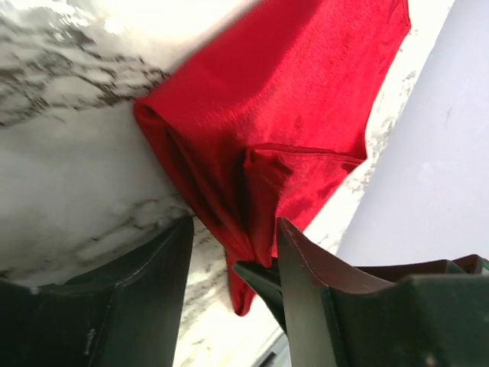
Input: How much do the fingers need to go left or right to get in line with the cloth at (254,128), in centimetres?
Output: Right by 1.0 cm.
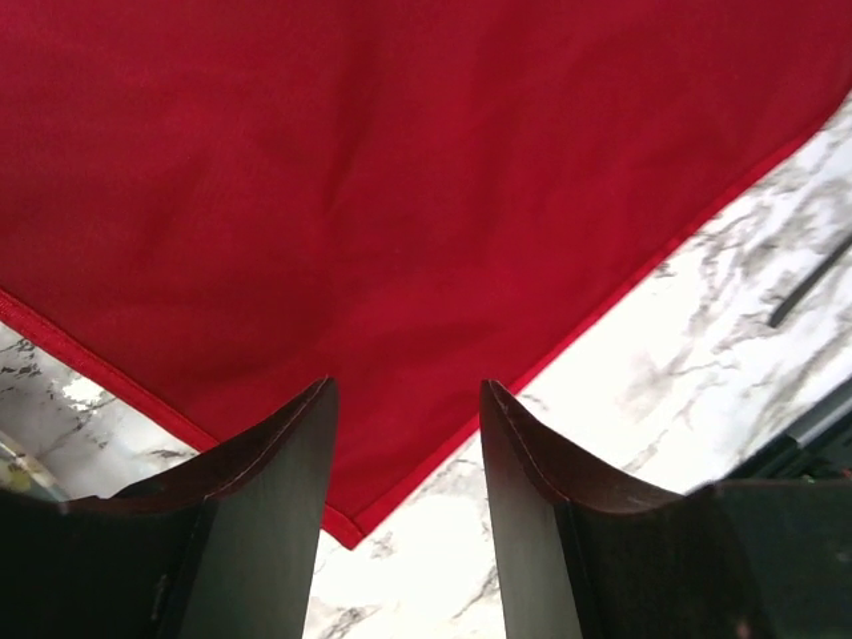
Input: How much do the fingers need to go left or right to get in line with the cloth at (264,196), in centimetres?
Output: Left by 4.5 cm.
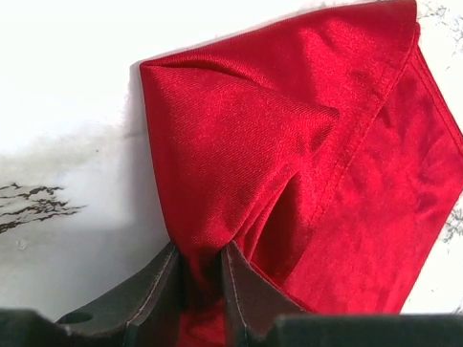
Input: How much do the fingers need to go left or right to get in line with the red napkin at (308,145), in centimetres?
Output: Right by 4.7 cm.
